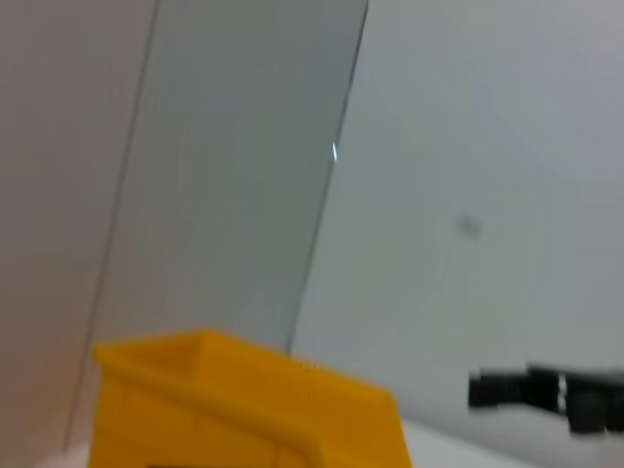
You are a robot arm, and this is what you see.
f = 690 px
Is the yellow can located at 243,418 at less than 10 inches from the camera? (yes/no) no
The yellow can located at 243,418 and pixel 6,291: distance? I need it in inches. 7.5
Taking 10 inches as the threshold, is pixel 150,442 beyond it from the camera? (yes/no) yes
Which is farther from the spot the photo was taken from, pixel 6,291 or pixel 473,0? pixel 473,0
Distance of pixel 497,434 from the lens? I need it in inches. 34.8
How far is pixel 490,195 located from pixel 226,166? I need it in inches. 14.2
Tell me the distance from the camera to pixel 226,166. I need it in inches. 27.7
Is it pixel 106,201 or pixel 490,195 that's farther from the camera? pixel 490,195
